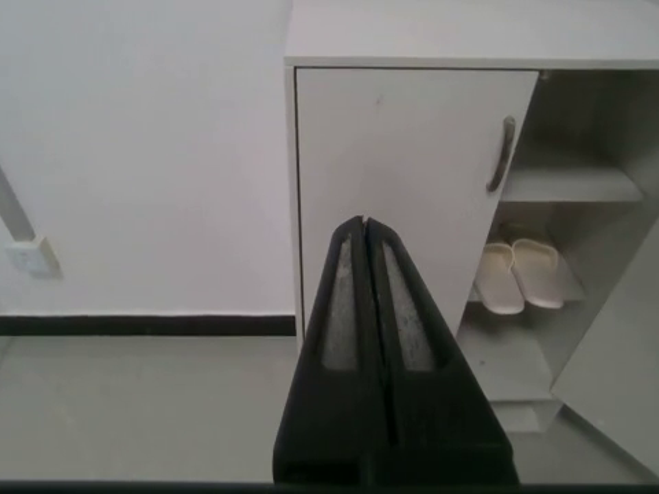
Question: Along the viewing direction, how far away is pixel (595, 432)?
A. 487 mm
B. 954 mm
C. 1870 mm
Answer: B

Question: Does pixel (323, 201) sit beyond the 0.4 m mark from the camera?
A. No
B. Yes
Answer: B

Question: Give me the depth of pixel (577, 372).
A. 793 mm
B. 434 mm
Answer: A

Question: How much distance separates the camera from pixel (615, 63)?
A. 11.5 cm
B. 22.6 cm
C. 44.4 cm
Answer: C

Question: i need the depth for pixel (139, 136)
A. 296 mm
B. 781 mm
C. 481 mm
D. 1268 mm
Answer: B

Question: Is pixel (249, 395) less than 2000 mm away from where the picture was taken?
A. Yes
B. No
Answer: A

